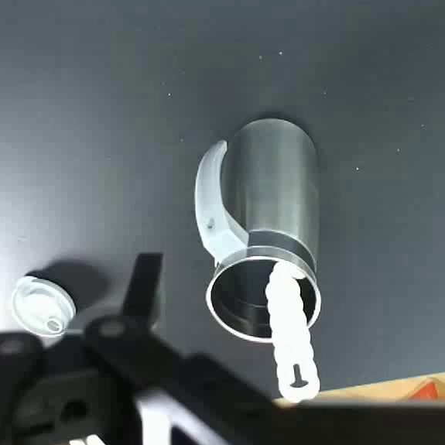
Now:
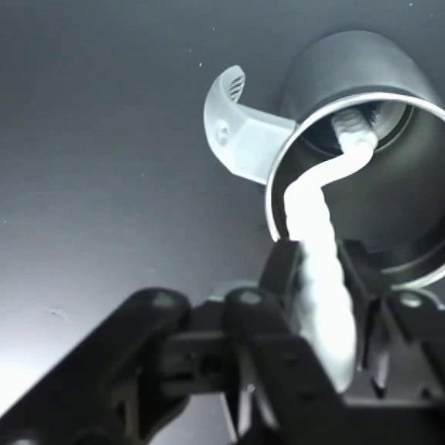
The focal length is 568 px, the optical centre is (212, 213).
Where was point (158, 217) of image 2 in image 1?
[114, 190]
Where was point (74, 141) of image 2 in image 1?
[59, 124]
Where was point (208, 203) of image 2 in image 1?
[155, 188]
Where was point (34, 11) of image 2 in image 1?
[44, 23]
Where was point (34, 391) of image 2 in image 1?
on the gripper
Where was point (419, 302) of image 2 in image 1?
on the gripper
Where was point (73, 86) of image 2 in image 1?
[65, 85]
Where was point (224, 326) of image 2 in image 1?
on the gripper
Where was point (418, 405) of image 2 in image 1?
on the gripper
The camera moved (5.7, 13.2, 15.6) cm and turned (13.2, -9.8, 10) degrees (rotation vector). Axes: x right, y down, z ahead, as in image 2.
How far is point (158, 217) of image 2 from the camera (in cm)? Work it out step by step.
In image 1: (114, 190)
Lens distortion: small
Corrected for the turn = (114, 190) rotated by (-13.2, 9.8, -10) degrees = (220, 330)
Shift in y = 330 - 217 = 113 px
Pixels from centre = 330 - 213 = 117 px
Depth = (focal length * move down - pixels from centre * move ahead) / shift = (568 * 13.2 - 117 * 15.6) / 113 = (7497.6 - 1825.2) / 113 = 5672.4 / 113 = 50.2 cm
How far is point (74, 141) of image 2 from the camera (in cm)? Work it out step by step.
In image 1: (59, 124)
Lens distortion: small
Corrected for the turn = (59, 124) rotated by (-13.2, 9.8, -10) degrees = (159, 275)
Shift in y = 275 - 141 = 134 px
Pixels from centre = 275 - 213 = 62 px
Depth = (focal length * move down - pixels from centre * move ahead) / shift = (568 * 13.2 - 62 * 15.6) / 134 = (7497.6 - 967.2) / 134 = 6530.4 / 134 = 48.7 cm
